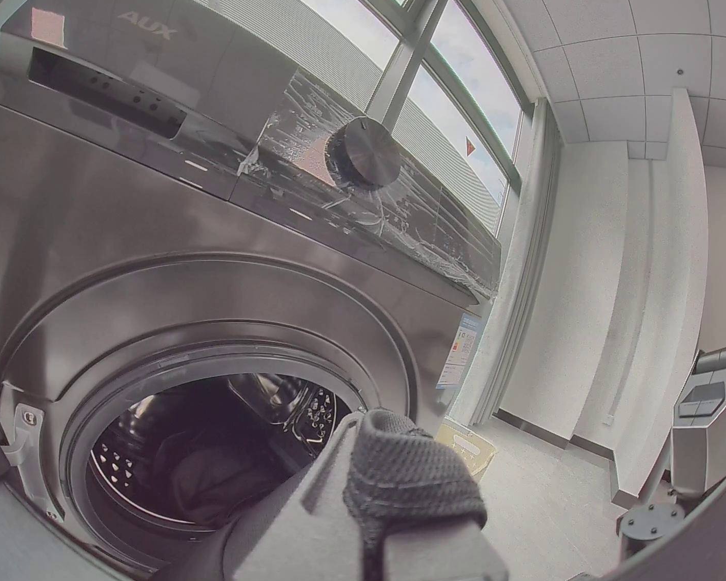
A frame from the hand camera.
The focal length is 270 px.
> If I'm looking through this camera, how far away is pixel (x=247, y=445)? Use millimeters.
around 383 millimeters
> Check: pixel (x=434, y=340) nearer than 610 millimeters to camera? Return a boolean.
true
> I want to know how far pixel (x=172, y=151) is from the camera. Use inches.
around 4.8 inches
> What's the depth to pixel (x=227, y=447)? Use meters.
around 0.347 meters
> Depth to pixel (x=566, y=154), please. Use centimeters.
around 213.5 centimeters
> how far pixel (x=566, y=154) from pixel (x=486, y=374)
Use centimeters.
around 240.5 centimeters
